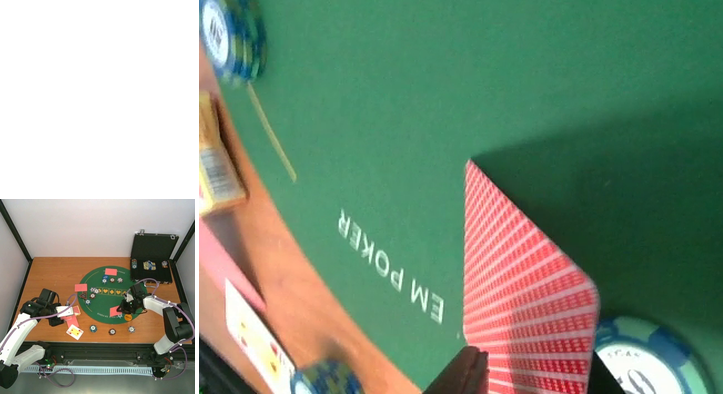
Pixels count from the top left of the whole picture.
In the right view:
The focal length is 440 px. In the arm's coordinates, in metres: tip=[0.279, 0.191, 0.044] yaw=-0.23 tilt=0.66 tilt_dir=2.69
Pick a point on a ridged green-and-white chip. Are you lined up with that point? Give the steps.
Ridged green-and-white chip: pixel (653, 379)
Going straight down, the gripper lands at: (530, 372)
Error right in the image ≈ 0.018 m
Error up in the image ≈ -0.010 m
Image right, in the arm's axes = (cos(yaw), sin(yaw)) = (cos(-0.23), sin(-0.23)) = (0.974, -0.228)
Image up, in the arm's axes = (-sin(yaw), cos(yaw)) = (0.228, 0.974)
Move = error right × image right + error up × image up = 0.018 × (0.974, -0.228) + (-0.010) × (0.228, 0.974) = (0.015, -0.014) m
New position = tip + move = (0.279, 0.191) + (0.015, -0.014) = (0.294, 0.177) m
Length of the move = √(0.015² + (-0.014)²) = 0.021 m
Lined up (within 0.02 m)? 0.021 ≥ 0.02, so no
